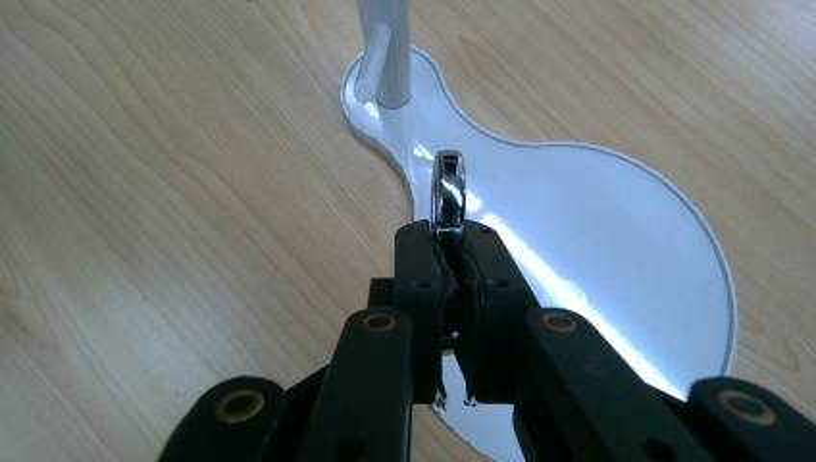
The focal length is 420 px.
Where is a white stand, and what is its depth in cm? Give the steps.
Pixel: (612, 245)
Edges: (351, 63), (734, 335)
Apparent size = sqrt((734 - 351)**2 + (335 - 63)**2) = 470 px
Real size ~ 25.4 cm
Depth = focal length * real size / apparent size = 420 * 25.4 / 470 = 22.7 cm
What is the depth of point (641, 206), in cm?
22.3
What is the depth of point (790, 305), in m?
0.22
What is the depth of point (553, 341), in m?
0.07
